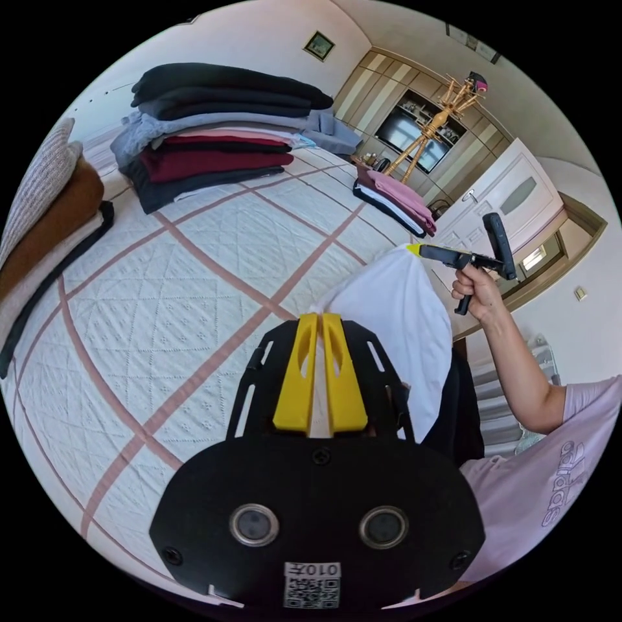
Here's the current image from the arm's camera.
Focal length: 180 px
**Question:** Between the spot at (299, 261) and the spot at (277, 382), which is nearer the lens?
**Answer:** The spot at (277, 382) is closer to the camera.

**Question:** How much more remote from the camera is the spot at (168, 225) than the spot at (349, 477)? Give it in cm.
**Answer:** 14.9 cm farther.

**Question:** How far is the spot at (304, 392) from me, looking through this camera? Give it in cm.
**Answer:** Close to 7.3 cm.

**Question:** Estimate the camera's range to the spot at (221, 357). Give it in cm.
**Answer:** 15.3 cm from the camera.

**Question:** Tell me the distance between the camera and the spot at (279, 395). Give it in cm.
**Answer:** Around 7.2 cm.

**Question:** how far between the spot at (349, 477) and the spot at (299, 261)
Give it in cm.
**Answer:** Somewhere around 24.6 cm.

